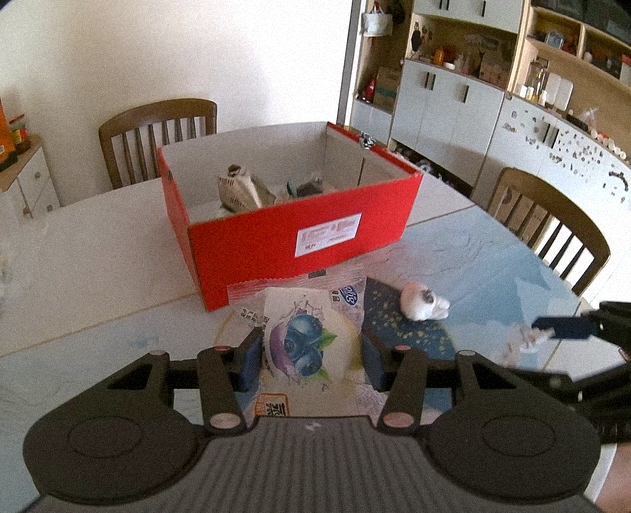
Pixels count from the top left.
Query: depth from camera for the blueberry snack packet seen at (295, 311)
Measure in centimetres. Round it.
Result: 14 cm
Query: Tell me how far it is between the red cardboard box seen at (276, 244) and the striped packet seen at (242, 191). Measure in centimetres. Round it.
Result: 8 cm
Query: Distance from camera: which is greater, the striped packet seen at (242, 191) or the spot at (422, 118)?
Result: The spot at (422, 118)
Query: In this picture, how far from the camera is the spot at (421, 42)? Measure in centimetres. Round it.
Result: 196 cm
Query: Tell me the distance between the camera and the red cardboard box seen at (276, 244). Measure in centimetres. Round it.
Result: 28 cm
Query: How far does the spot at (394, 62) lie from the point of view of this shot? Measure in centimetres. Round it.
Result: 228 cm
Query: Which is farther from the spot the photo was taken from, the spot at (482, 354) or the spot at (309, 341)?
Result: The spot at (482, 354)
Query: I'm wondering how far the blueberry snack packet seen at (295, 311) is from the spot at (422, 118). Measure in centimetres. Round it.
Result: 255 cm
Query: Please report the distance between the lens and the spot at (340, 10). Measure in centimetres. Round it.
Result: 91 cm
